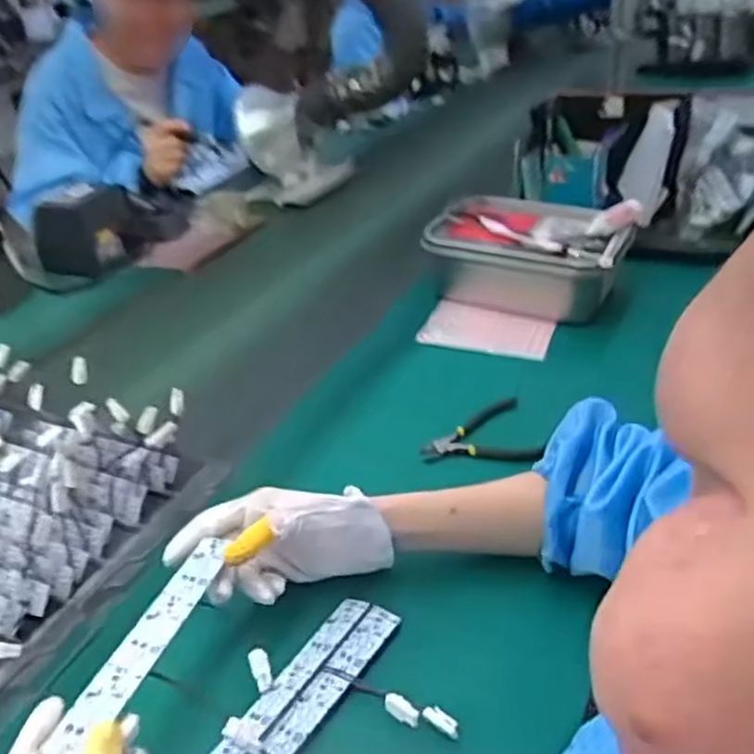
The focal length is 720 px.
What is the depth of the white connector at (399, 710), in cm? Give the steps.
Edge pixels: (384, 696), (418, 723)
True size ≈ 2.8 cm
Size in the image = sqrt((418 - 384)^2 + (723 - 696)^2) = 43 px
Depth = focal length * true size / size in the image = 720 * 2.8 / 43 = 46.9 cm
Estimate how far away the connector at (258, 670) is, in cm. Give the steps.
Edge pixels: (254, 647), (266, 691)
True size ≈ 3.0 cm
Size in the image = sqrt((266 - 254)^2 + (691 - 647)^2) = 46 px
Depth = focal length * true size / size in the image = 720 * 3.0 / 46 = 47.0 cm
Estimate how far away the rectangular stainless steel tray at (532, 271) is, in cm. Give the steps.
Edge pixels: (420, 236), (616, 274)
True size ≈ 24.9 cm
Size in the image = sqrt((616 - 420)^2 + (274 - 236)^2) = 200 px
Depth = focal length * true size / size in the image = 720 * 24.9 / 200 = 89.6 cm
